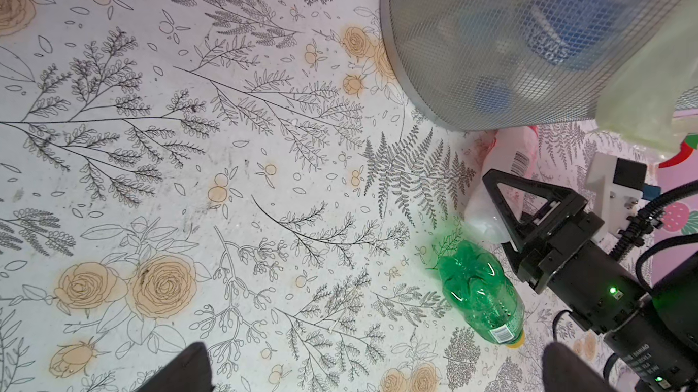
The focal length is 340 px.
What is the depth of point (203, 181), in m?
0.247
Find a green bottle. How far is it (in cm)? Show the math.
Position in the image: (481, 295)
Edge pixels: (462, 313), (507, 277)
Size in the image = √((507 - 462)² + (313 - 277)²) = 58 px
Physical size ≈ 5.5 cm
Depth = focal length · physical size / size in the image = 340 · 5.5 / 58 = 32.2 cm
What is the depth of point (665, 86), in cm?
17.8
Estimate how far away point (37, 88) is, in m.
0.200
